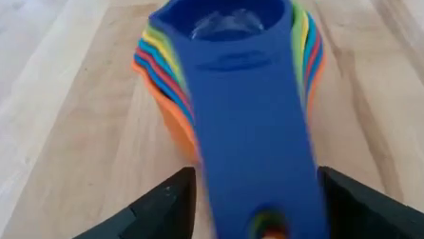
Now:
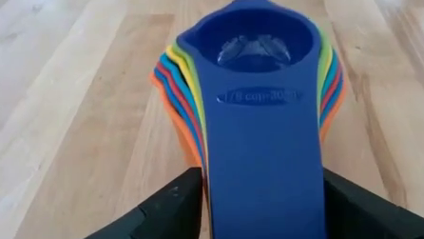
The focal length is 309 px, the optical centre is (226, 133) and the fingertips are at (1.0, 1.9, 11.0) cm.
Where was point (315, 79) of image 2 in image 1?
[289, 43]
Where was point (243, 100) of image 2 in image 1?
[221, 64]
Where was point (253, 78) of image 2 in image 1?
[228, 46]
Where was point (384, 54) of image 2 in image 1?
[368, 30]
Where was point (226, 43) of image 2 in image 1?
[200, 20]
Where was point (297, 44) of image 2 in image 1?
[269, 14]
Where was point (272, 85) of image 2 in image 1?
[247, 51]
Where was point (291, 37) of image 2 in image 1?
[263, 9]
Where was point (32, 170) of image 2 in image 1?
[20, 164]
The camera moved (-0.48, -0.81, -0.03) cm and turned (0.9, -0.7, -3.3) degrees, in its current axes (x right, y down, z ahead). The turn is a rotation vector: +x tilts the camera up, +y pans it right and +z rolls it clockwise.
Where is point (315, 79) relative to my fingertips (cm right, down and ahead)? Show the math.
Match in image 1: (289, 43)
Lens distortion: small
Without the rotation = (289, 43) rotated by (-0.9, 0.7, 3.3) degrees = (298, 52)
Disparity in y = 52 - 79 = -27 px
Pixels from centre = 52 - 133 = -81 px
Depth = (focal length × move down - pixels from centre × move ahead) / disparity = (309 × (-0.81) - (-81) × (-0.03)) / (-27) = (-250.29 - 2.43) / (-27) = -252.72 / (-27) = 9.4 cm
Right of the camera = (x - centre x) × depth / focal length = (315 - 226) × 9.4 / 309 = 2.7 cm
Down from the camera = (y - centre y) × depth / focal length = (79 - 133) × 9.4 / 309 = -1.6 cm
Offset = (right, down, depth) - fingertips = (2.7, -1.6, 9.4) - (1.0, 1.9, 11.0) = (1.7, -3.5, -1.6) cm
Between the fingers? no
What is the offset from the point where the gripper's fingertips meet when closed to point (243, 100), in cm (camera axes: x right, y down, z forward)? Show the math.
Match in image 1: (221, 64)
Lens distortion: small
Without the rotation = (221, 64) rotated by (-0.9, 0.7, 3.3) degrees = (229, 69)
Disparity in y = 69 - 100 = -31 px
Pixels from centre = 69 - 133 = -64 px
Depth = (focal length × move down - pixels from centre × move ahead) / disparity = (309 × (-0.81) - (-64) × (-0.03)) / (-31) = (-250.29 - 1.92) / (-31) = -252.21 / (-31) = 8.1 cm
Right of the camera = (x - centre x) × depth / focal length = (243 - 226) × 8.1 / 309 = 0.4 cm
Down from the camera = (y - centre y) × depth / focal length = (100 - 133) × 8.1 / 309 = -0.9 cm
Offset = (right, down, depth) - fingertips = (0.4, -0.9, 8.1) - (1.0, 1.9, 11.0) = (-0.6, -2.8, -2.9) cm
Between the fingers? no
